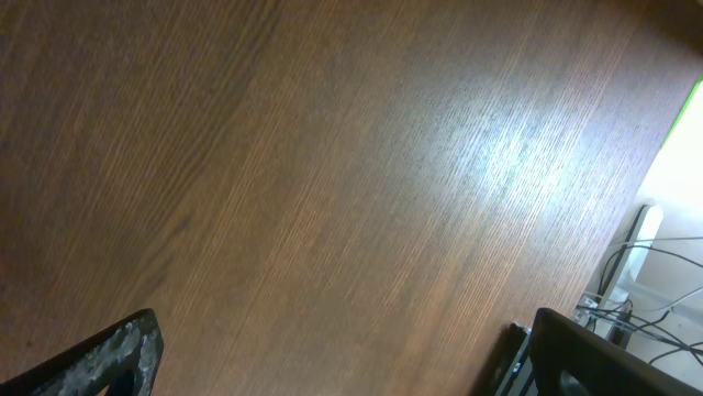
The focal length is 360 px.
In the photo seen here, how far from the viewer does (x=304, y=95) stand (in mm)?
280

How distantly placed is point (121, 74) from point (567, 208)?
39.9cm

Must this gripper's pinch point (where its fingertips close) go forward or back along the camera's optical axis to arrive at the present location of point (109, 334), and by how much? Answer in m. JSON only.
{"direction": "back", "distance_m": 0.018}

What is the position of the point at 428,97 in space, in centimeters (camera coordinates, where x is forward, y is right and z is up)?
(30.0, 6.8, 8.4)

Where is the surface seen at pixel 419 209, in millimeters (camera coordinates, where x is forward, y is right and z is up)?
(314, 62, -11)

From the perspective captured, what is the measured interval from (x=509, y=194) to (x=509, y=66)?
0.113 meters

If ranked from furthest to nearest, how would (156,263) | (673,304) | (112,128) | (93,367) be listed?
(673,304) → (156,263) → (112,128) → (93,367)

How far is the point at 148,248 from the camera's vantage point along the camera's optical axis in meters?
0.276

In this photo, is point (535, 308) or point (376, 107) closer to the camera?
point (376, 107)

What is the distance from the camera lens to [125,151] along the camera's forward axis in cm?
26.2

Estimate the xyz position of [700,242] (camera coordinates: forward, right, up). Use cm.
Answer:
(133.7, 133.0, -17.3)

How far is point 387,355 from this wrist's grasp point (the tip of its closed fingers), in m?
0.265

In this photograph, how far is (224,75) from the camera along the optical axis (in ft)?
0.875

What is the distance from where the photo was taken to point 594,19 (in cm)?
31.8

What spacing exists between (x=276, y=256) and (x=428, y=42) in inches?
8.56

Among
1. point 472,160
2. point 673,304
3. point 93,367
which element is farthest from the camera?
point 673,304

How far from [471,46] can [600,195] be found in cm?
19.8

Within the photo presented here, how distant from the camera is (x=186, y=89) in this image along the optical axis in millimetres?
263

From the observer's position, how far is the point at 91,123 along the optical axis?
25.5 centimetres

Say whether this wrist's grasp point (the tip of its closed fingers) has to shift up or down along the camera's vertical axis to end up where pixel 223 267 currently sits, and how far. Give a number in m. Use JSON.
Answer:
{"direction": "down", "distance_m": 0.023}

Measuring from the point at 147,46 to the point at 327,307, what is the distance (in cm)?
24.7

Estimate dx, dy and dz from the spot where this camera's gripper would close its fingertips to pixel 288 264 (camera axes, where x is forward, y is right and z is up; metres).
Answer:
(0.204, -0.050, -0.022)

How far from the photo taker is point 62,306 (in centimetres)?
27.0

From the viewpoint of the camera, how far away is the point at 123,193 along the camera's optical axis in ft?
0.873

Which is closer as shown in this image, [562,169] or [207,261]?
[207,261]

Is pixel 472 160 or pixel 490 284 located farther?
pixel 490 284

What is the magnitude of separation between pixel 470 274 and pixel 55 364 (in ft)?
1.055
